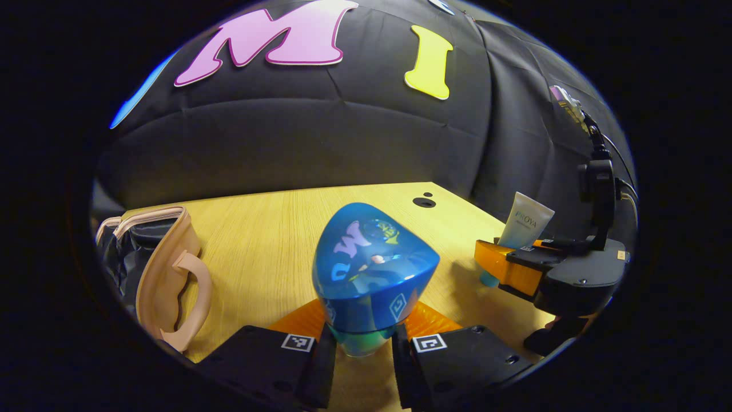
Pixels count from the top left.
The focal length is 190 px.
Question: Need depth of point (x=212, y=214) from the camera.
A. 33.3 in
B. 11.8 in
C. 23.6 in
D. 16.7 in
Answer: B. 11.8 in

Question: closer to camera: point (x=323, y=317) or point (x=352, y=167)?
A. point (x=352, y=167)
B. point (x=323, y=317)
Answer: B. point (x=323, y=317)

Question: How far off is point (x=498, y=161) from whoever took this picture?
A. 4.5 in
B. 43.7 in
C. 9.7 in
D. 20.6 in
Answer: D. 20.6 in

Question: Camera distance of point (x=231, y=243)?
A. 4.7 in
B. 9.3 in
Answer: B. 9.3 in

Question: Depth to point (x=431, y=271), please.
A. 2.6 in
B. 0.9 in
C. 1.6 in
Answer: A. 2.6 in

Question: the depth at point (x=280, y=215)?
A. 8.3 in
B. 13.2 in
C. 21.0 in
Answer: B. 13.2 in

